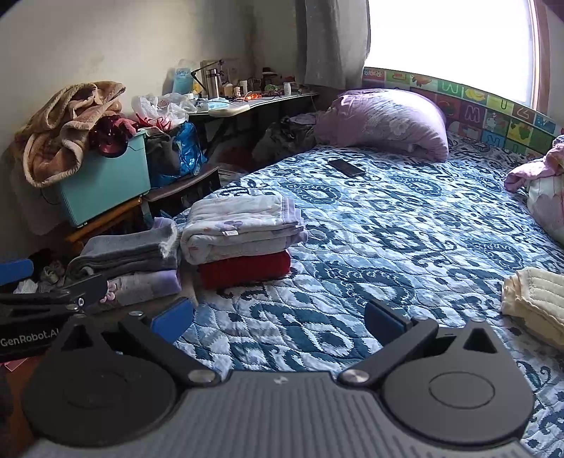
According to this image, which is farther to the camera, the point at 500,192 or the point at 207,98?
the point at 207,98

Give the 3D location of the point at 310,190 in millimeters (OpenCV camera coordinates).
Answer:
(104, -158, 852)

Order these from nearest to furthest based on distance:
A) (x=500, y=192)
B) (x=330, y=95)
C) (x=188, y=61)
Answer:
1. (x=500, y=192)
2. (x=188, y=61)
3. (x=330, y=95)

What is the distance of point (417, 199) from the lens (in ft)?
2.570

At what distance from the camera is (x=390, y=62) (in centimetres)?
133.7

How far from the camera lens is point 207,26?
1413mm

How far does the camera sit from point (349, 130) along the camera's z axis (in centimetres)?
120.9

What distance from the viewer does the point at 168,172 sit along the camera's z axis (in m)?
1.165

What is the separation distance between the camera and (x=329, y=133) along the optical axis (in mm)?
1309

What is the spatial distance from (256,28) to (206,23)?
48.4cm

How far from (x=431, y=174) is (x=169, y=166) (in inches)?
46.58

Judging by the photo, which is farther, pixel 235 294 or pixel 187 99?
pixel 187 99

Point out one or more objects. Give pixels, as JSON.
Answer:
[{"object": "cream garment", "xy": [535, 303]}]

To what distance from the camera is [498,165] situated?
1.075 m

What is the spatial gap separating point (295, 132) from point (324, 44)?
2.291ft

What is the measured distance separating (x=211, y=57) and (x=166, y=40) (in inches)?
15.94

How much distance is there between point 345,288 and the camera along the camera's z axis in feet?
1.653

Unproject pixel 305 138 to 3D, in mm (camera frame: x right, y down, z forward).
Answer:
(171, -634, 1573)
